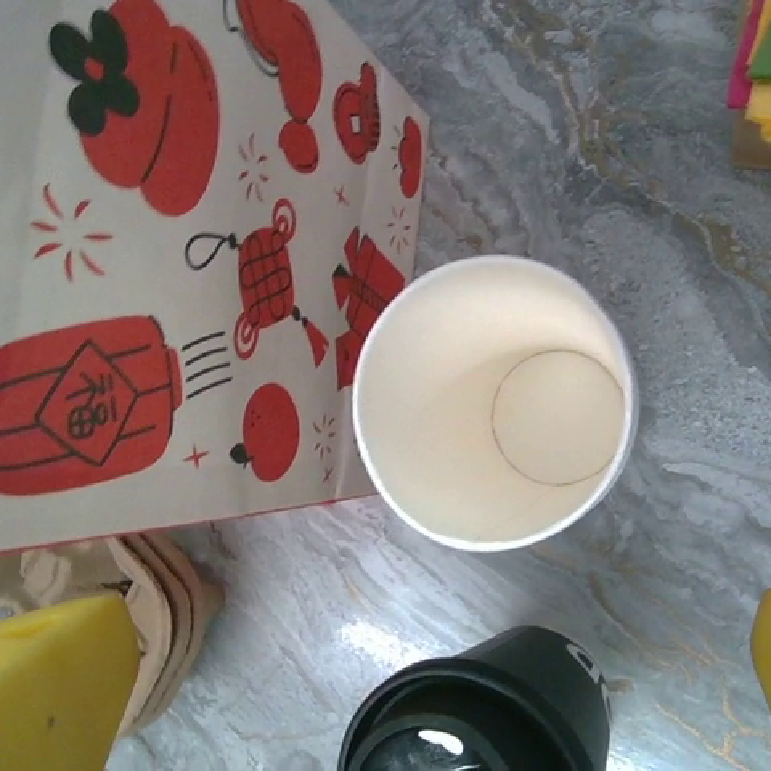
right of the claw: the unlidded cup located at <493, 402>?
yes
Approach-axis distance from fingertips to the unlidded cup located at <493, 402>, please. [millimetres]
approximately 194 mm
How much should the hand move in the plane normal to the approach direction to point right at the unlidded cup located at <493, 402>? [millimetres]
right: 25 mm, down: 60 mm
